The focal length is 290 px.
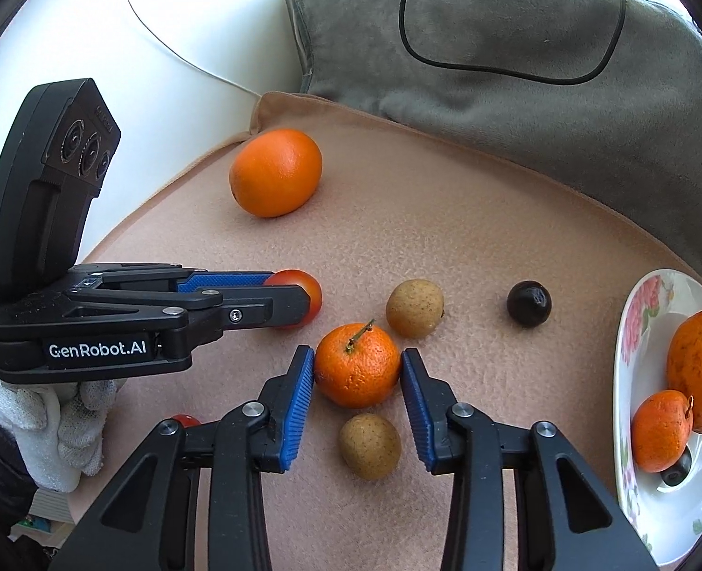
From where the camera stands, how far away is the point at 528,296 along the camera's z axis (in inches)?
4.67

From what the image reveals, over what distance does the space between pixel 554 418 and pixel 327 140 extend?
0.971 ft

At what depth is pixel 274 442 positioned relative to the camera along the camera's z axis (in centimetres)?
6.8

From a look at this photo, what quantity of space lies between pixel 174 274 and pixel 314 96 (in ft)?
0.863

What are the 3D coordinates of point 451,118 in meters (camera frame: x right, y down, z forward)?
(0.085, -0.141, 0.203)

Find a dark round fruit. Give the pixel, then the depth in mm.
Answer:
(528, 303), 119 mm

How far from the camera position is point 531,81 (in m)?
0.134

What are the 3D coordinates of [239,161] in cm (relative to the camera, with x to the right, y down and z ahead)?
(-8.2, -9.0, 18.4)

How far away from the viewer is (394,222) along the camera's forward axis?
18.6cm

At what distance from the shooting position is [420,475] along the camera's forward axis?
99mm

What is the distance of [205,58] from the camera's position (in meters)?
0.216

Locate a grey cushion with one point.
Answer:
[516, 58]

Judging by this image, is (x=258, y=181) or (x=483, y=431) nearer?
(x=483, y=431)

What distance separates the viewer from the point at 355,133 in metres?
0.268

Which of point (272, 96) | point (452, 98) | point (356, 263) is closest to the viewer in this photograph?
point (356, 263)

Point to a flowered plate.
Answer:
(642, 324)

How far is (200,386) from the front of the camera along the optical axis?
5.32 inches

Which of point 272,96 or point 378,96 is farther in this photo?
point 272,96

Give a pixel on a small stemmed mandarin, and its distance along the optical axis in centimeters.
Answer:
(357, 364), 10.5 centimeters

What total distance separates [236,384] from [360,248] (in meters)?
0.108

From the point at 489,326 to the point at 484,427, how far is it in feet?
0.251
